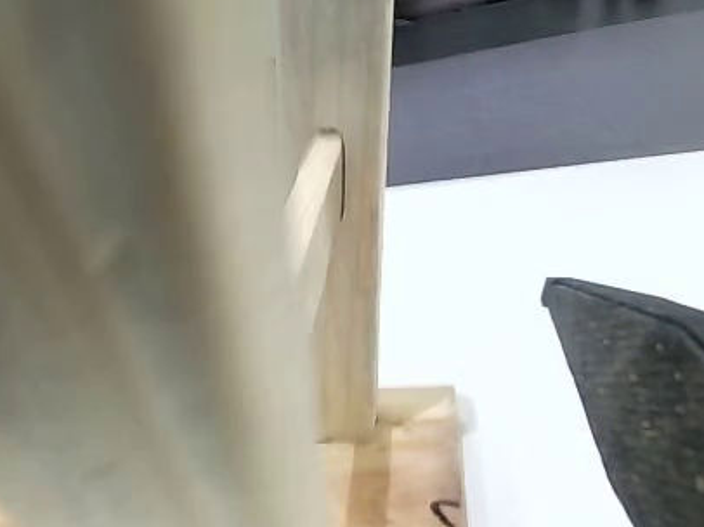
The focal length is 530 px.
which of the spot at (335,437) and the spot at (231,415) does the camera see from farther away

The spot at (335,437) is the farther one.

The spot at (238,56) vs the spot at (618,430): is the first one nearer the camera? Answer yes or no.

yes

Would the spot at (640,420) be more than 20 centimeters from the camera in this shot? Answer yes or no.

no

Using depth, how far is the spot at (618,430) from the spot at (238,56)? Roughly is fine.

Around 8 centimeters.

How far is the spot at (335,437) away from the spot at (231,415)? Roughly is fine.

Approximately 20 centimeters.

